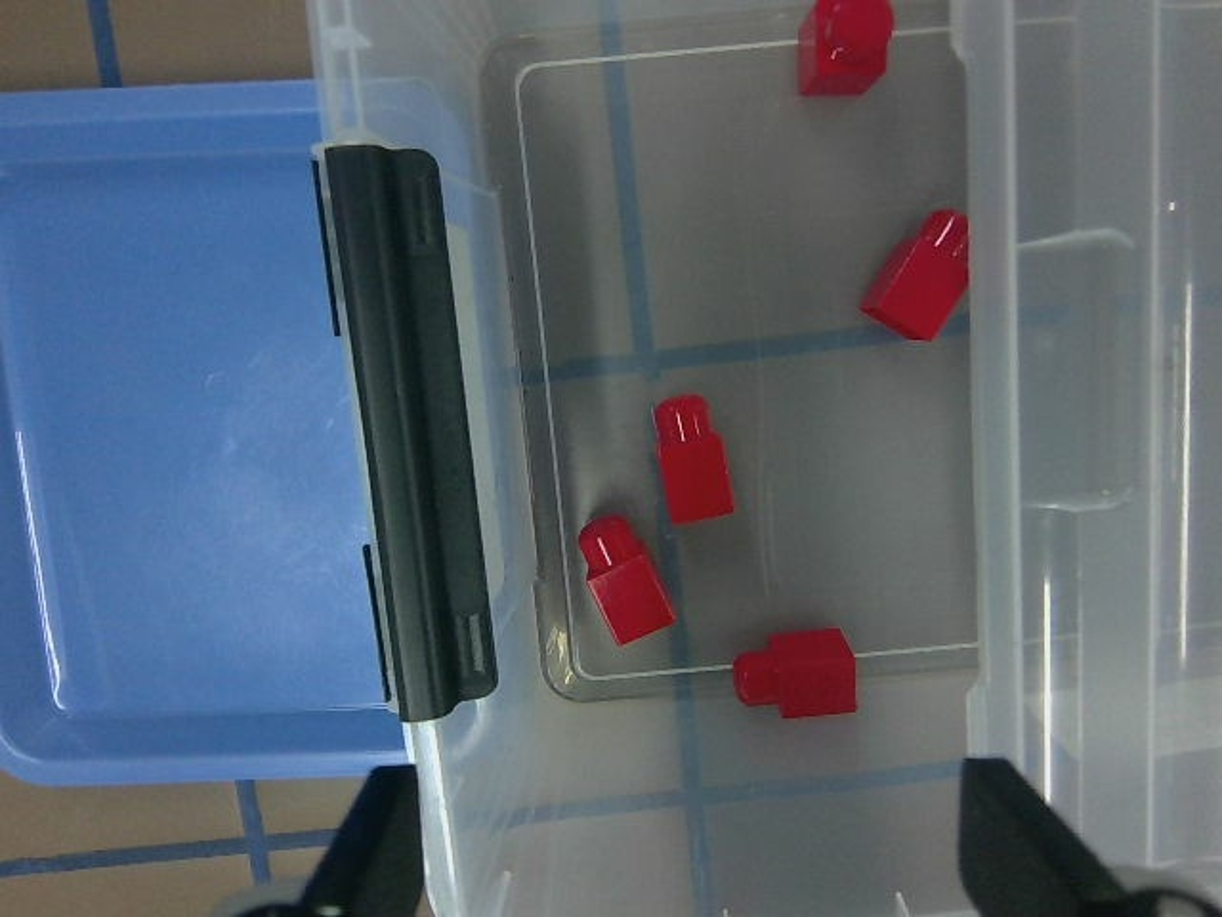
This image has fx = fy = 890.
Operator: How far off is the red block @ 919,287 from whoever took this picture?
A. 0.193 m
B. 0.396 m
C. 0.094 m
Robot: B
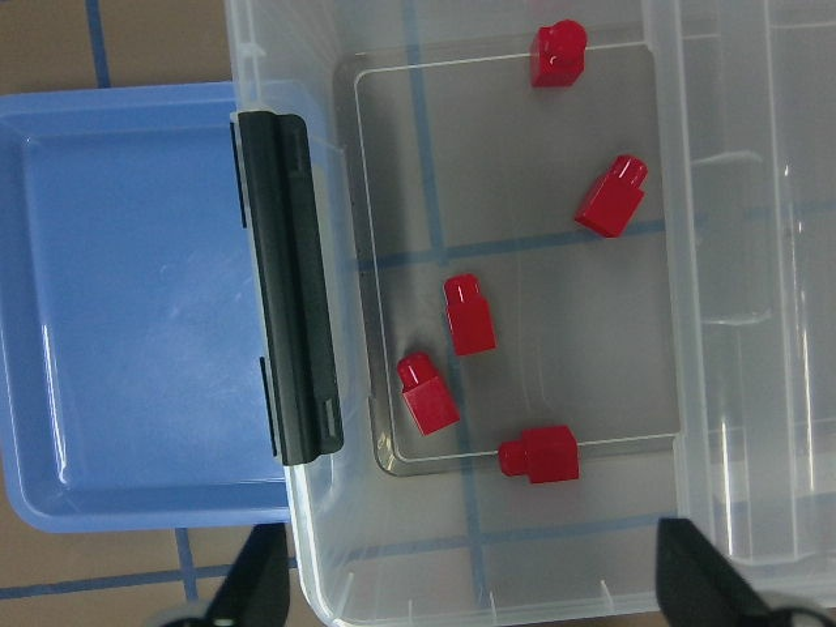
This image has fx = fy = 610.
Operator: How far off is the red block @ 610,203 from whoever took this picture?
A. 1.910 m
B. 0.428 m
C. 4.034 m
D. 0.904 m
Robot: B
